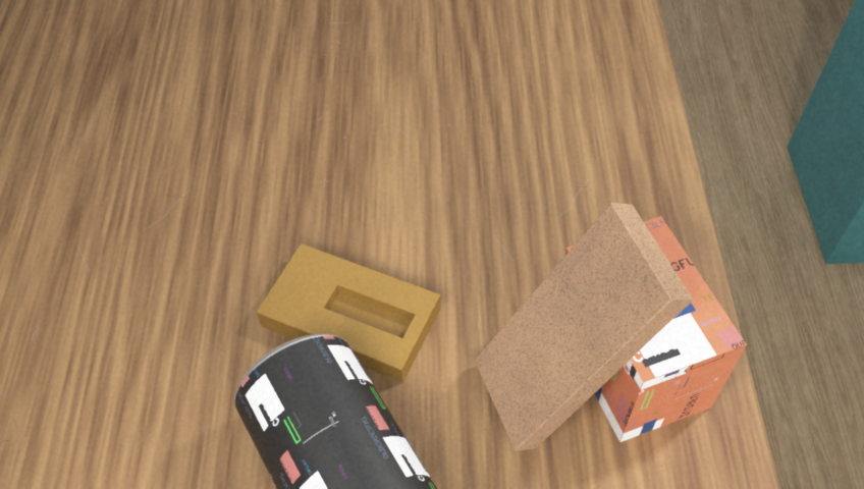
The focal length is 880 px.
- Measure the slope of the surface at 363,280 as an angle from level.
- 0 deg
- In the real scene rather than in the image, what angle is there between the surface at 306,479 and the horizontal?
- 37 deg
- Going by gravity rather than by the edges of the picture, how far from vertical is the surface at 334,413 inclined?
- 80 deg
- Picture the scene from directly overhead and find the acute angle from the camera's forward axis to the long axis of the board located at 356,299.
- 64 deg
